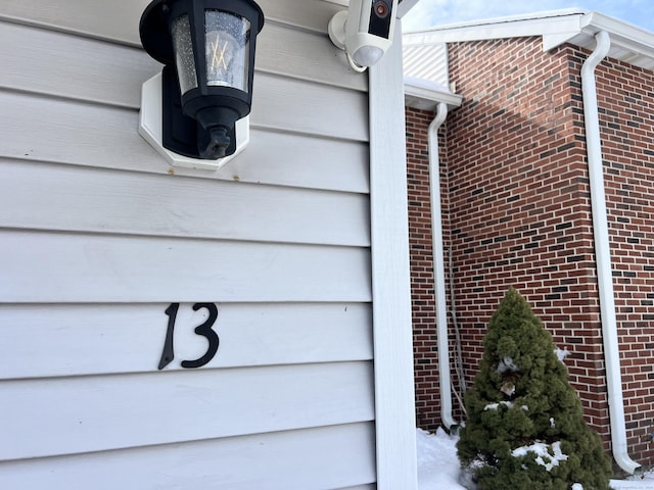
[request] For my lab report, what is the width of the white mounting plate at (156,131)? No need to be exact.
[reply] I'd put it at 6 in.
[request] So how far away from us is the lantern glass shade at (227,49) in this picture? No need to be exact.
[reply] Looks like 40 in.
[request] Estimate the distance from the camera to the black lantern base at (188,127). No need to be exact.
[reply] Roughly 43 in.
[request] Find the depth of the white mounting plate at (156,131). No need to be exact.
[reply] It's about 43 in away.
